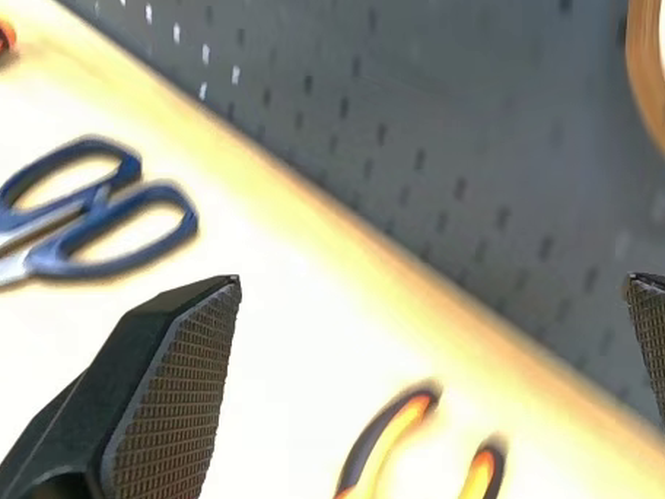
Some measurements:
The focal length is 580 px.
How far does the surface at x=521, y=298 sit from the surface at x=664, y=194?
92 mm.
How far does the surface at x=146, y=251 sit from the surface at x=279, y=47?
121 mm.
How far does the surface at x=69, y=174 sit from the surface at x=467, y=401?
235 mm.
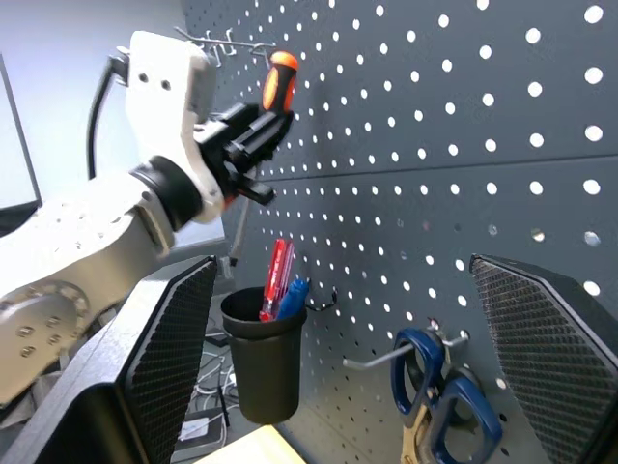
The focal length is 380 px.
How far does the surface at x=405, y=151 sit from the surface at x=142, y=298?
213 mm.
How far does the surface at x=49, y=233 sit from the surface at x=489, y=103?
237 mm.
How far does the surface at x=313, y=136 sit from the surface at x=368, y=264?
125 mm.
